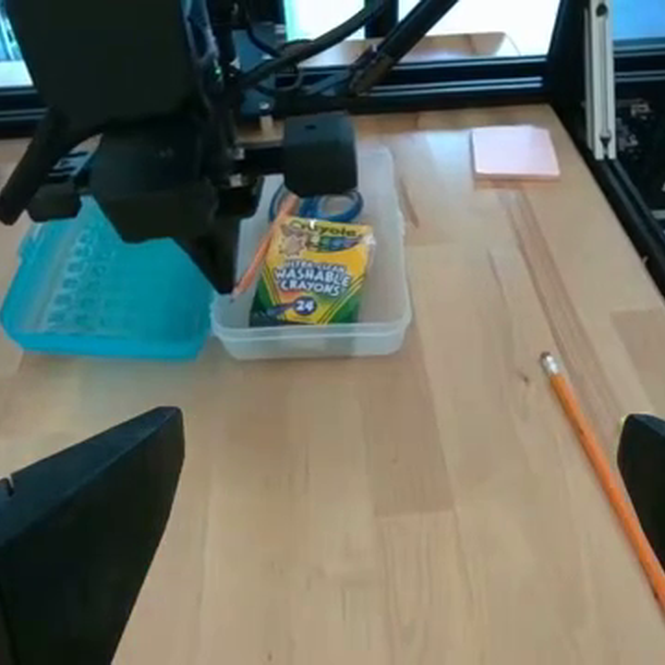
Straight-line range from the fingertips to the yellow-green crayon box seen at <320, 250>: 33.1 cm.
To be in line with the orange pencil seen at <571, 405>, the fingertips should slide 13.1 cm right.
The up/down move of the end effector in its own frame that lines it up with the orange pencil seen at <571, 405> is 11.5 cm down.
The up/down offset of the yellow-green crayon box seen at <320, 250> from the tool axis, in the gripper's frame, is 3.2 cm down.
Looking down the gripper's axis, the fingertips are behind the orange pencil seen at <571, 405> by 24.7 cm.
